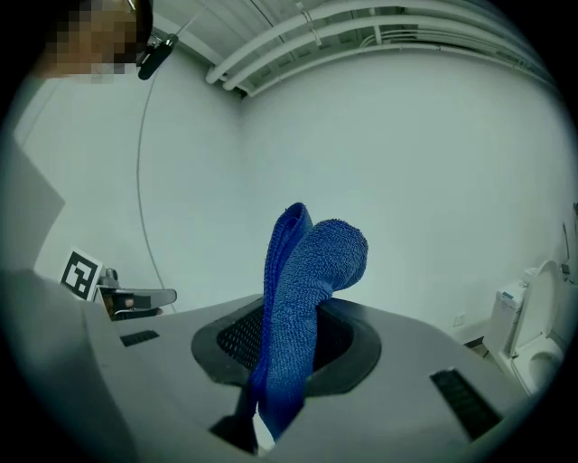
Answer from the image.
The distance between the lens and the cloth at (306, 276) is 8.3 centimeters.
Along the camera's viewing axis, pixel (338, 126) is 96.5 centimeters out.
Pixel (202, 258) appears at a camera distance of 79.2 centimeters.
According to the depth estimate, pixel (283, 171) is 115.6 centimeters from the camera.
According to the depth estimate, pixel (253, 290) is 110.9 centimeters from the camera.
